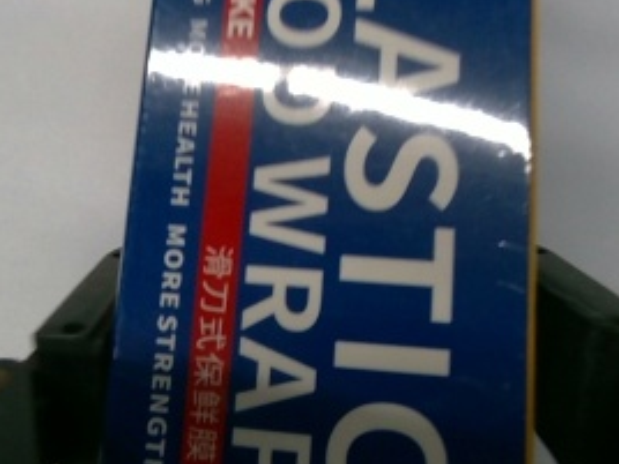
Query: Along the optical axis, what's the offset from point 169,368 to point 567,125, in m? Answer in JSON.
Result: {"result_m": 0.069}
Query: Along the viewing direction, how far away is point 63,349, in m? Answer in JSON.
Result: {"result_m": 0.059}
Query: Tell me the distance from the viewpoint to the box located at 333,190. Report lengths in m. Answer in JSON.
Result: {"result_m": 0.057}
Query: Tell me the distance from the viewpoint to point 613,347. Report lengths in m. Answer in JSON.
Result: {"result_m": 0.064}
